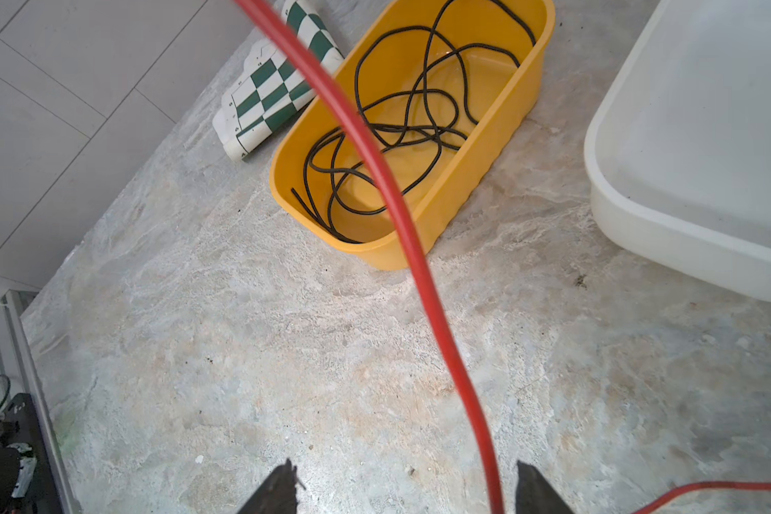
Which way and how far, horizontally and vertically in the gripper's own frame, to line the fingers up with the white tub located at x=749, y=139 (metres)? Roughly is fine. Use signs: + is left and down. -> (-0.24, -0.07)
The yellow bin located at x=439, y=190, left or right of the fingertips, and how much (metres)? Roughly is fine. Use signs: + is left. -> -0.03
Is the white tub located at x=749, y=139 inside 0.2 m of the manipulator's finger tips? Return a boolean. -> false
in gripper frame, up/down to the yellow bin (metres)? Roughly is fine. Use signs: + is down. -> -0.04
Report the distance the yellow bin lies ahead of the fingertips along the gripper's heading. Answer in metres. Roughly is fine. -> 0.18
